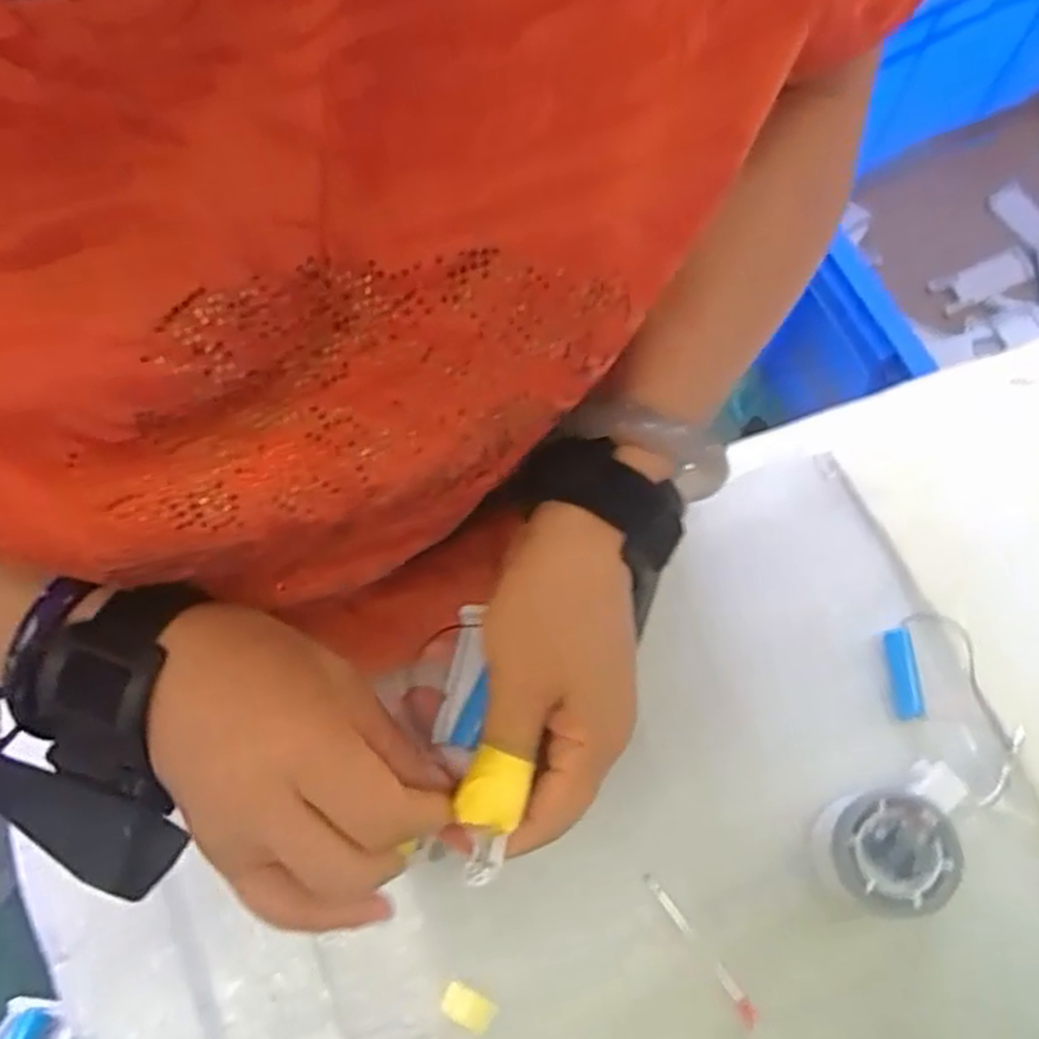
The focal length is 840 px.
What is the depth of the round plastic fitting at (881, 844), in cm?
41.8
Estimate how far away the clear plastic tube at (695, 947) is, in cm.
43.3
